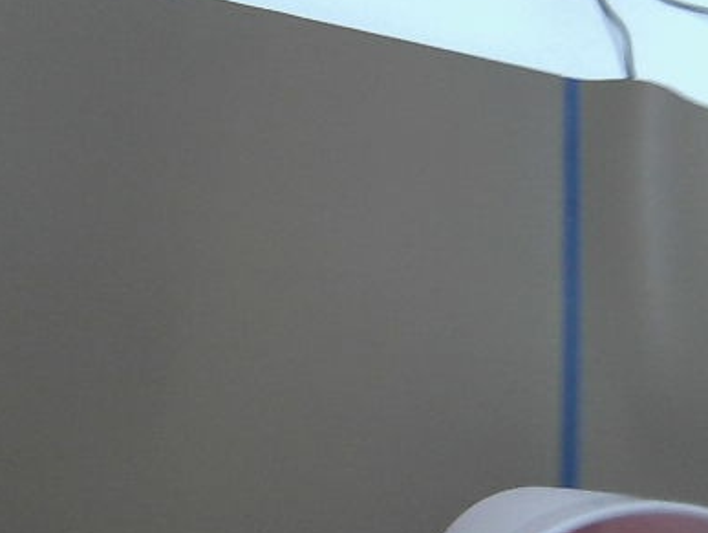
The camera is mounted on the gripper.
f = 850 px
If you measured from the camera, how much farther would the spot at (608, 13) be than the spot at (123, 521)?

The spot at (608, 13) sits 34.8 cm further back.

If I'm looking through this camera, how far away is the spot at (560, 301)?

It's roughly 46.9 cm from the lens.

Which is at less depth: the spot at (33, 405) or the spot at (498, 299)?

The spot at (33, 405), by the look of it.

From where this photo was taken, how far away is the spot at (610, 413)?

44.7 cm.

How far away from the viewer does the spot at (229, 383) sit?

41.3 cm from the camera.

Determine the distance from the spot at (560, 301) to the spot at (33, 405).

approx 27.4 cm

